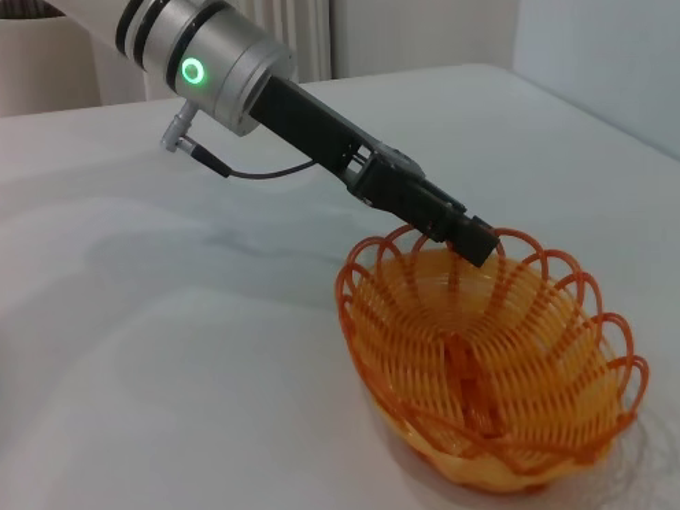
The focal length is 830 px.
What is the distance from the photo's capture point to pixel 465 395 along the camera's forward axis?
1.303 feet

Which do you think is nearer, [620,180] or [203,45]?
[203,45]

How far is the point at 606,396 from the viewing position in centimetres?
36.3

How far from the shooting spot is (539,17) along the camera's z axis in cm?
81.3

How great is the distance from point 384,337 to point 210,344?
0.09 meters

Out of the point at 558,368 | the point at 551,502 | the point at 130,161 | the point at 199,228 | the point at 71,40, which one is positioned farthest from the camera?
the point at 71,40

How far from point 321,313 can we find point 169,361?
0.09m

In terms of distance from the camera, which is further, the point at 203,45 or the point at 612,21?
the point at 612,21

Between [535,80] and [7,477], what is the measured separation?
646mm

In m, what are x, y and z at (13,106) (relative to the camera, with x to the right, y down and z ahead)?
(-0.836, -0.380, 2.144)

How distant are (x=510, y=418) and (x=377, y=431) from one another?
61mm

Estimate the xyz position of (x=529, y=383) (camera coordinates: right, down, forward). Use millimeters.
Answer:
(91, 62, 399)

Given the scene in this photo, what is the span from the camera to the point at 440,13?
1410 mm

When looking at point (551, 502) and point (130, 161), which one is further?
point (130, 161)

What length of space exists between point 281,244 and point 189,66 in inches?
6.43

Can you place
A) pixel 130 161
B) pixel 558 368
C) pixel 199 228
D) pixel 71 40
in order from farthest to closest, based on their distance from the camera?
pixel 71 40 → pixel 130 161 → pixel 199 228 → pixel 558 368

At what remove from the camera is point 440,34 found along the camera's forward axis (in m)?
1.43

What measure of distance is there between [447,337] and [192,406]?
0.14 m

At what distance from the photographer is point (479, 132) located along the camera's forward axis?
0.72m

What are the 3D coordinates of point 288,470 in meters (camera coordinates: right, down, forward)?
(-0.022, 0.093, 0.357)

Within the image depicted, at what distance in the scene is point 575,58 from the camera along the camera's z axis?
76.6 cm

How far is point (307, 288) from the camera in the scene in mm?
491

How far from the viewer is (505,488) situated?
1.097 feet
